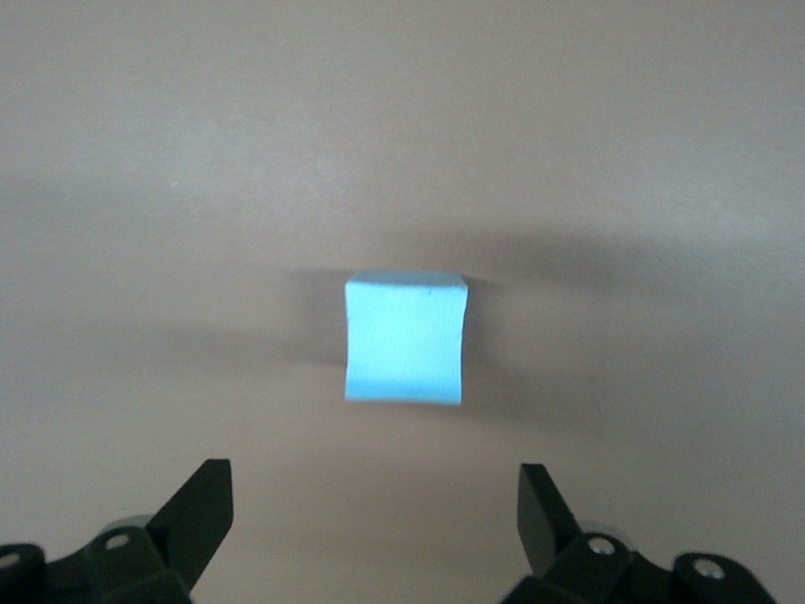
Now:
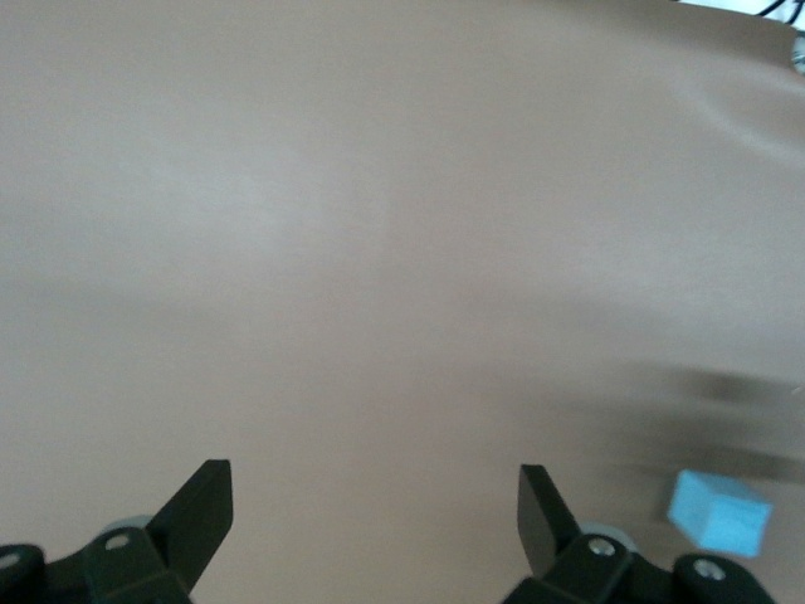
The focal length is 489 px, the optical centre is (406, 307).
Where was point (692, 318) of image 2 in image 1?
out of view
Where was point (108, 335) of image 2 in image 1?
[65, 396]
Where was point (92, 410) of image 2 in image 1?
[53, 524]
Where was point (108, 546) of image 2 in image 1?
on the gripper
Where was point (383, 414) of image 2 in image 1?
hidden
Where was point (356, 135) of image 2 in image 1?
out of view
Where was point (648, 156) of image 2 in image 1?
out of view
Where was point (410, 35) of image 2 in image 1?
out of view
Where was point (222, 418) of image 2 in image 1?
[278, 524]
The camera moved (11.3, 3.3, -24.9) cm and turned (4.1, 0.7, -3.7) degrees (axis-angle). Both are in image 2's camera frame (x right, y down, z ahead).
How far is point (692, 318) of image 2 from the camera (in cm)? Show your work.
In image 1: out of view, so can't triangulate
Depth by eye ~ 53.5 cm
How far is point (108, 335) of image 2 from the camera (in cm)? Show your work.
In image 1: (65, 396)
Lens distortion: small
Corrected for the turn = (65, 396) rotated by (-4.1, -0.7, 3.7) degrees = (45, 411)
Disparity in y = 411 - 335 = 76 px
Pixels from centre = 411 - 307 = 104 px
Depth = (focal length * move down - pixels from centre * move ahead) / disparity = (489 * 3.3 - 104 * (-24.9)) / 76 = (1613.7 - (-2589.6)) / 76 = 4203.3 / 76 = 55.3 cm
